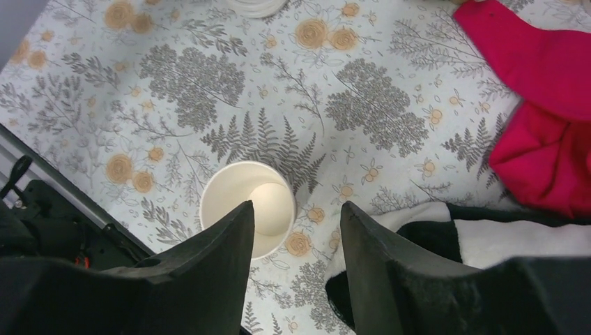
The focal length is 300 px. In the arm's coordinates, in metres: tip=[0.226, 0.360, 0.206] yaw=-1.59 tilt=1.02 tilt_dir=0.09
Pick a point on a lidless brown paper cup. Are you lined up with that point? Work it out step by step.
Lidless brown paper cup: at (274, 209)
Spot straight below the gripper: (329, 210)
Offset right in the image ~ -0.065 m
Offset up in the image ~ 0.002 m
Image right, in the arm's axes = (cos(yaw), sin(yaw)) = (cos(-1.59), sin(-1.59)) = (-0.019, -1.000)
Image up, in the arm's axes = (-sin(yaw), cos(yaw)) = (1.000, -0.019)
Move = offset right * image right + offset up * image up = -0.065 * (-0.019, -1.000) + 0.002 * (1.000, -0.019) = (0.003, 0.065) m
Target = tip + move = (0.226, 0.360) + (0.003, 0.065) = (0.229, 0.425) m
Length of the move = sqrt(0.003**2 + 0.065**2) = 0.065 m
Lined up (within 0.02 m)? 0.065 >= 0.02, so no
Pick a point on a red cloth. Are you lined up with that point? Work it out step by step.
Red cloth: at (543, 105)
Spot straight below the gripper: (329, 210)
Offset right in the image ~ 0.216 m
Offset up in the image ~ 0.102 m
Image right, in the arm's axes = (cos(yaw), sin(yaw)) = (cos(-1.59), sin(-1.59)) = (-0.019, -1.000)
Image up, in the arm's axes = (-sin(yaw), cos(yaw)) = (1.000, -0.019)
Move = offset right * image right + offset up * image up = 0.216 * (-0.019, -1.000) + 0.102 * (1.000, -0.019) = (0.098, -0.218) m
Target = tip + move = (0.226, 0.360) + (0.098, -0.218) = (0.324, 0.142) m
Length of the move = sqrt(0.098**2 + (-0.218)**2) = 0.239 m
Lined up (within 0.02 m)? 0.239 >= 0.02, so no
